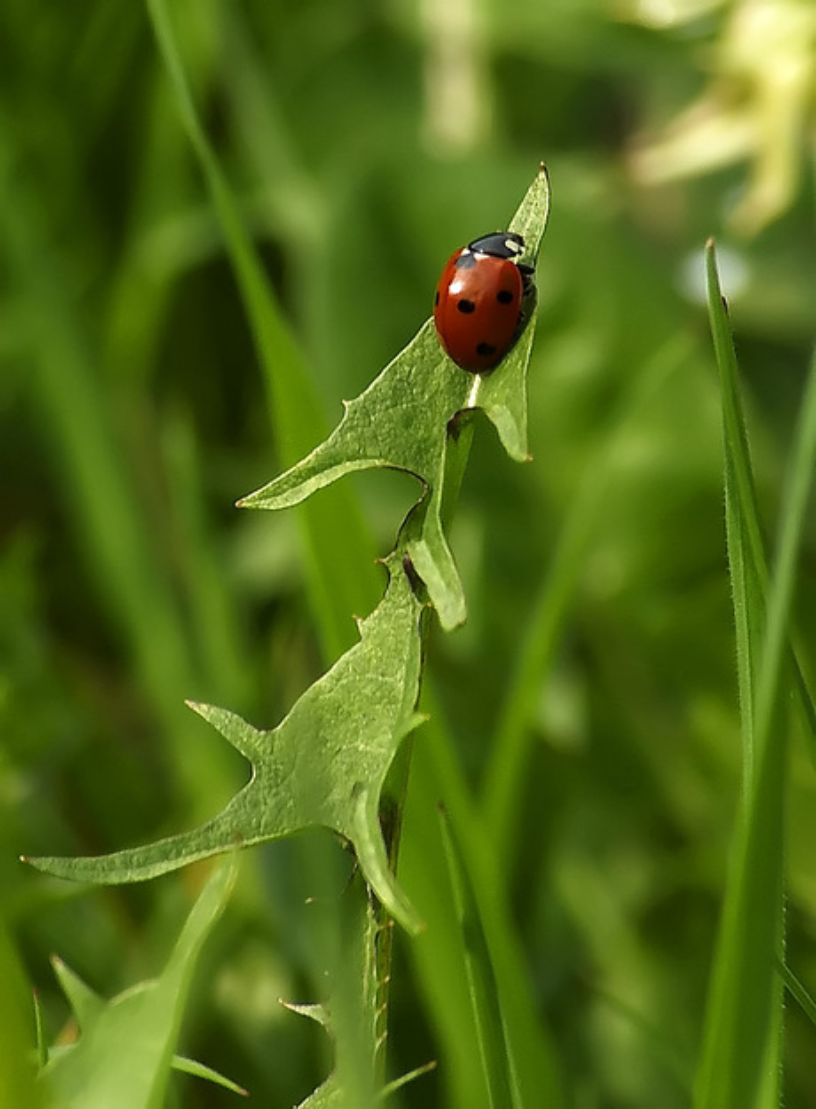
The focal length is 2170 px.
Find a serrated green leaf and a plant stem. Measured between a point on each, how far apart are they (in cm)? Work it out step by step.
Serrated green leaf: at (424, 430), depth ≈ 10.6 cm
Plant stem: at (401, 762), depth ≈ 10.3 cm
Offset across the image ≈ 1.6 cm
Depth offset = 10.6 - 10.3 = 0.3 cm
Straight-line distance = sqrt(offset across the image^2 + depth offset^2) = sqrt(1.6^2 + 0.3^2) = 1.6 cm
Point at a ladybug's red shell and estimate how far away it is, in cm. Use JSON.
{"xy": [481, 302], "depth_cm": 11.6}
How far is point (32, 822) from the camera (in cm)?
15.6
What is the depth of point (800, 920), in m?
0.163
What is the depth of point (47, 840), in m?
0.157
